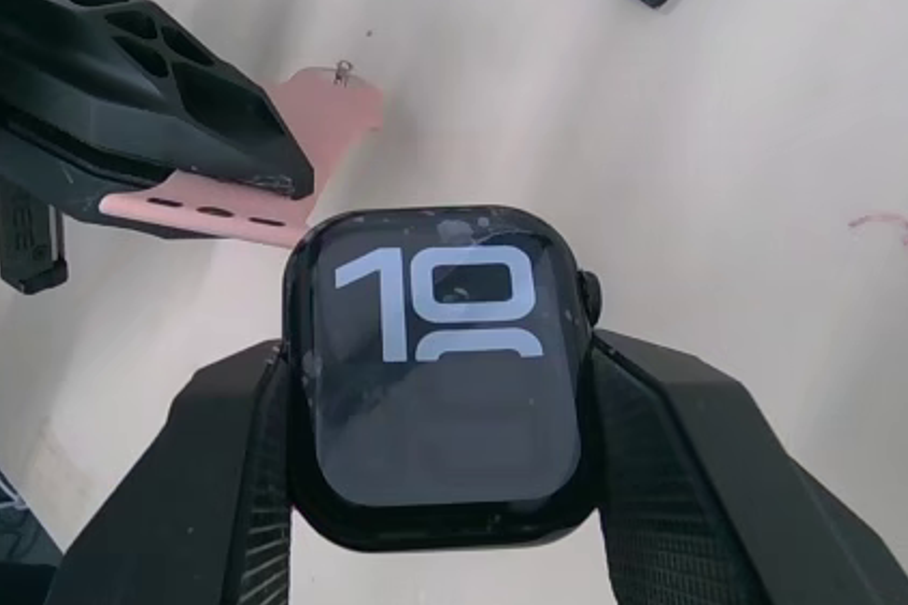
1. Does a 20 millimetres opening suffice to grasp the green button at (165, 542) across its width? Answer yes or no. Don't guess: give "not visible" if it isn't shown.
not visible
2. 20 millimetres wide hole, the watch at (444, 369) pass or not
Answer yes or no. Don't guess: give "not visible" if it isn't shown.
No
